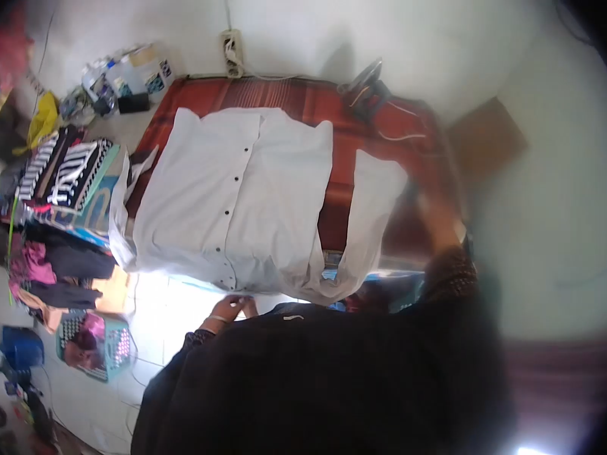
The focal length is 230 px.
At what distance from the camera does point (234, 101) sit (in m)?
0.65

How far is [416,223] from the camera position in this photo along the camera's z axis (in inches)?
23.93

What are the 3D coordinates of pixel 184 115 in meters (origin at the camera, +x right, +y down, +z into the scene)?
(-0.336, -0.329, 0.552)

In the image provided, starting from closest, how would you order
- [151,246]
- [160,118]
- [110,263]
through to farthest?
[151,246], [160,118], [110,263]

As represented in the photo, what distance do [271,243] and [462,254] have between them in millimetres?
396

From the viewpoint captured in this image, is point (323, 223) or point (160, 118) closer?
point (323, 223)

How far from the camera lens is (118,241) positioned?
0.47 meters

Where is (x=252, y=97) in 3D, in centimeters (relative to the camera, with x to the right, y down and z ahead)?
(-16.0, -42.6, 66.7)

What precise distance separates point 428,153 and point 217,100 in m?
0.71

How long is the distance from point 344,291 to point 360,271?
0.195ft

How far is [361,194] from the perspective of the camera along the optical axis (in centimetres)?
54.9

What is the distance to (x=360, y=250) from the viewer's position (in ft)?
1.64

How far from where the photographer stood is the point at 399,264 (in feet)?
1.75

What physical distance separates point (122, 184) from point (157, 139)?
18.1cm

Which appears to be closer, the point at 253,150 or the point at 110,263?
the point at 253,150

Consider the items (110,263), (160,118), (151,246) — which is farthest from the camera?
(110,263)

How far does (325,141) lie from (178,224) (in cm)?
42.4

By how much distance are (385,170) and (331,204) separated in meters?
0.18

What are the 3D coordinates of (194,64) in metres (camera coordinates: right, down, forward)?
(-0.413, -0.648, 0.673)

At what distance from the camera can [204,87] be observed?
668mm

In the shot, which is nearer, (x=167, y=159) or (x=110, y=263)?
(x=167, y=159)

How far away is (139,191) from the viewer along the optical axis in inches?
20.36

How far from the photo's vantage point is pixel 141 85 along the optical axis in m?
0.55
